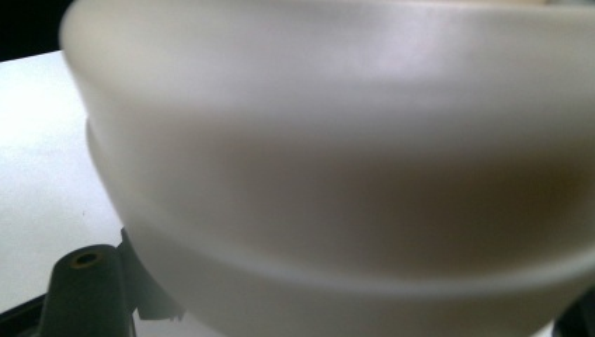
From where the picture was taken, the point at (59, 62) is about 31.7 cm away.
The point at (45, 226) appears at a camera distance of 15.6 cm.
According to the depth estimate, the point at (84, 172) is 18.9 cm from the camera.
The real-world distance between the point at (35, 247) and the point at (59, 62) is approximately 25.8 cm.
